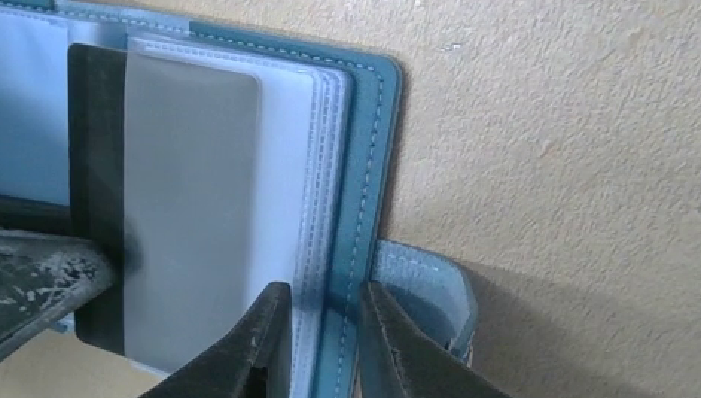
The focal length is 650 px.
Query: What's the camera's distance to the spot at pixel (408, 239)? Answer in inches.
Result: The spot at pixel (408, 239) sits about 5.7in away.
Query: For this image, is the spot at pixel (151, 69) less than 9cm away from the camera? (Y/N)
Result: N.
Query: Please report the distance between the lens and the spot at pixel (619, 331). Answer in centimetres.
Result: 12.7cm.
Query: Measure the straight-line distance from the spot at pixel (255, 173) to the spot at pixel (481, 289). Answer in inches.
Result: It's about 2.3in.
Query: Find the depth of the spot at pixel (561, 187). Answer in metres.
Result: The depth is 0.126m.
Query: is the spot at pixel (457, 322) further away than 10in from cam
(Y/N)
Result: N.
